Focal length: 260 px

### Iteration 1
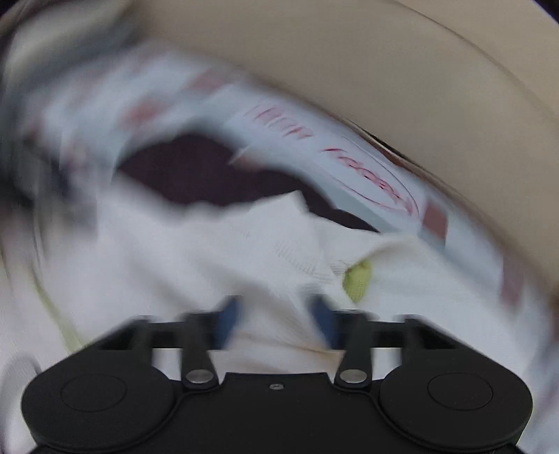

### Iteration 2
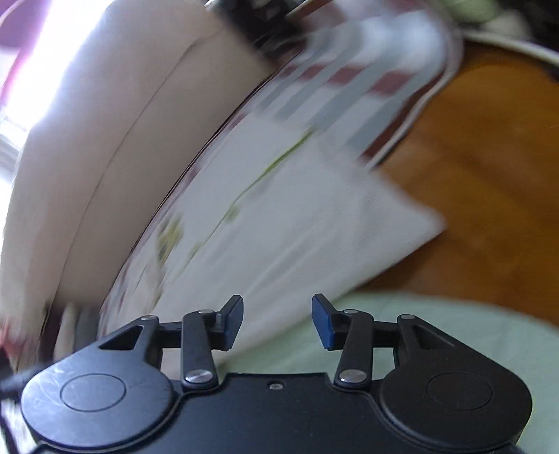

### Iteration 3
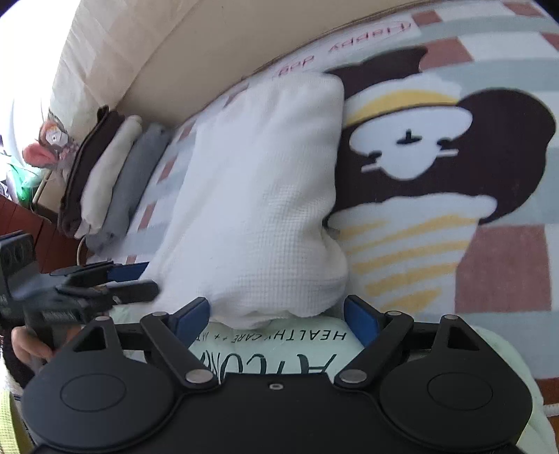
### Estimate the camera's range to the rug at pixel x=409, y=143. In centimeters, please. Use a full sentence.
Judging by eye, the rug at pixel x=409, y=143 is 17.3 cm from the camera.

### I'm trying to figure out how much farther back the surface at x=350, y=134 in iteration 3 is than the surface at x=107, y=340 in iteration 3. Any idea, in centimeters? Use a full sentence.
The depth gap between the surface at x=107, y=340 in iteration 3 and the farther surface at x=350, y=134 in iteration 3 is 15.5 cm.

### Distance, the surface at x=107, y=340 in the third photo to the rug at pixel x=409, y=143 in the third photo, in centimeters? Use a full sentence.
In the real scene, the surface at x=107, y=340 in the third photo and the rug at pixel x=409, y=143 in the third photo are separated by 21.9 cm, point to point.

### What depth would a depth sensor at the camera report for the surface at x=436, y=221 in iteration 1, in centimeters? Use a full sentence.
Looking through the camera, the surface at x=436, y=221 in iteration 1 is about 29.6 cm away.

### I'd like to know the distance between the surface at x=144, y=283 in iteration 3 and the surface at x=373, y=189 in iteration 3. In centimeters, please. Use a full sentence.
The distance separating the surface at x=144, y=283 in iteration 3 and the surface at x=373, y=189 in iteration 3 is roughly 20.8 cm.

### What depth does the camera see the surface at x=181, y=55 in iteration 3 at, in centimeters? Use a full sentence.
The depth at the surface at x=181, y=55 in iteration 3 is 49.0 cm.

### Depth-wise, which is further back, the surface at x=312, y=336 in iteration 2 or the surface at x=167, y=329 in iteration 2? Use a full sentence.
Looking at the surface at x=312, y=336 in iteration 2 and the surface at x=167, y=329 in iteration 2, the one further back is the surface at x=312, y=336 in iteration 2.

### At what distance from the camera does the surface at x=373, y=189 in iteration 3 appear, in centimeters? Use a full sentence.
From where the picture was taken, the surface at x=373, y=189 in iteration 3 is about 18.0 cm away.

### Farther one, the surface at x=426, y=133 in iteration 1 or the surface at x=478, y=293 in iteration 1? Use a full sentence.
When the surface at x=426, y=133 in iteration 1 and the surface at x=478, y=293 in iteration 1 are compared by camera distance, the farther is the surface at x=426, y=133 in iteration 1.

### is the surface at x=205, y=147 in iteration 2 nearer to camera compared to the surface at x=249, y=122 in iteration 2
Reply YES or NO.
NO

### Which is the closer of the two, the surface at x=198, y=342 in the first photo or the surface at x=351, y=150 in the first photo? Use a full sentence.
Between the surface at x=198, y=342 in the first photo and the surface at x=351, y=150 in the first photo, the one more in the foreground is the surface at x=198, y=342 in the first photo.

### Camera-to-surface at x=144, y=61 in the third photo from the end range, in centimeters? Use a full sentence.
The depth of the surface at x=144, y=61 in the third photo from the end is 39.0 cm.

